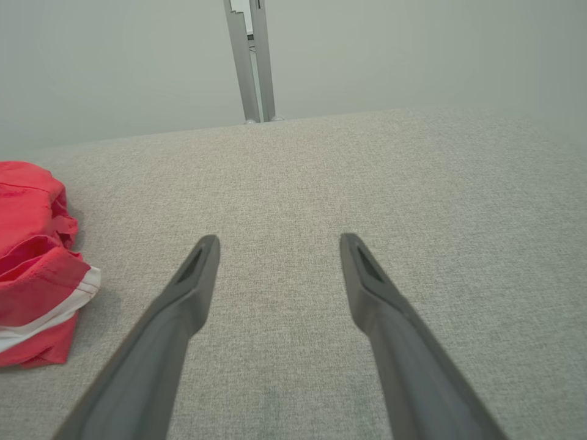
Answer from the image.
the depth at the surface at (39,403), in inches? 6.6 in.
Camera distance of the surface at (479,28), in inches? 25.6 in.
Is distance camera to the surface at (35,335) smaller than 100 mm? No
